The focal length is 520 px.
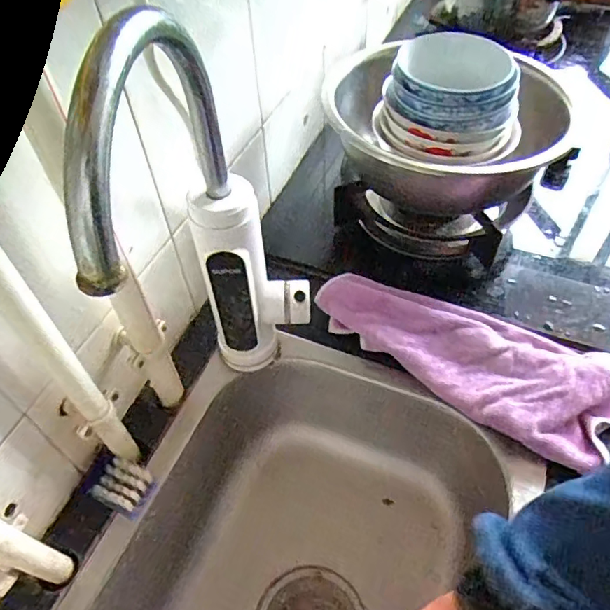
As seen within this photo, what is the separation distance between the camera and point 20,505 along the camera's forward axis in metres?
0.424

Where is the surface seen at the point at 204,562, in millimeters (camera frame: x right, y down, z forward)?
(-112, 288, 598)

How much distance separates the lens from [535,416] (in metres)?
0.472

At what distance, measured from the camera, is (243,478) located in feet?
2.054

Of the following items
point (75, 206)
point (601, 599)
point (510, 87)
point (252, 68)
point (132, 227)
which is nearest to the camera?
point (75, 206)

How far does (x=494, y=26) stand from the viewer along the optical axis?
850mm

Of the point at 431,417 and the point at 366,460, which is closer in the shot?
the point at 431,417

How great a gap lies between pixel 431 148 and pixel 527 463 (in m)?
0.322

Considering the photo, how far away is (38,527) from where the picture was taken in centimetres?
45.0

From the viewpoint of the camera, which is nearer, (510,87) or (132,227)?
(132,227)

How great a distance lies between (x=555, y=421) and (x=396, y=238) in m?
0.284

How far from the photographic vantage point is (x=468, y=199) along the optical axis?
1.772 feet

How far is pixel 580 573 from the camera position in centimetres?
27.0

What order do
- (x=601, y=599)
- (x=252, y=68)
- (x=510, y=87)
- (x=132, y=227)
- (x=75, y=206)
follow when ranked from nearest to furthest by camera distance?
(x=75, y=206) < (x=601, y=599) < (x=132, y=227) < (x=510, y=87) < (x=252, y=68)

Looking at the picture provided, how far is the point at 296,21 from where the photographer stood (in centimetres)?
90.3

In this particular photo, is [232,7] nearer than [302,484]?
Yes

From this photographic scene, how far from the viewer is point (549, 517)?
0.293 m

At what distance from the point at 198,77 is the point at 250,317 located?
221 mm

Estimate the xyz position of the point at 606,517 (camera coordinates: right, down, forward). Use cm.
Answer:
(15.9, 11.1, 27.2)

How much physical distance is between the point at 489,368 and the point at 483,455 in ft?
0.313

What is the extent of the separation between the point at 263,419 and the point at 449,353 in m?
0.231

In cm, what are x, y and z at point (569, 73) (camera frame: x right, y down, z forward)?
(58.5, -51.2, 111.8)

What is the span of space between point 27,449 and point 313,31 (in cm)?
81.0
